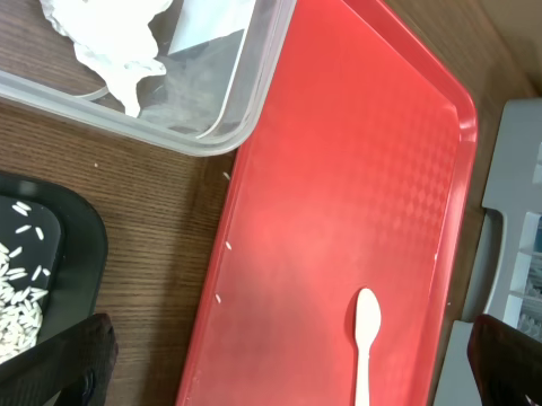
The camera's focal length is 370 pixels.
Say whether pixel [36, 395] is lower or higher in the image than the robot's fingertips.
lower
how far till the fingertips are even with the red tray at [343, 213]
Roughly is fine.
approx. 19 centimetres
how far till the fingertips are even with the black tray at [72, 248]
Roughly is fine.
approx. 7 centimetres
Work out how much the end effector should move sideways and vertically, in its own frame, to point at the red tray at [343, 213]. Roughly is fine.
right 4 centimetres, down 7 centimetres
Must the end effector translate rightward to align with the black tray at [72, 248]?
no
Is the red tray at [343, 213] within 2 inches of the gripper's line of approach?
no
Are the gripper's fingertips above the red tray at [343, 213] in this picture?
no
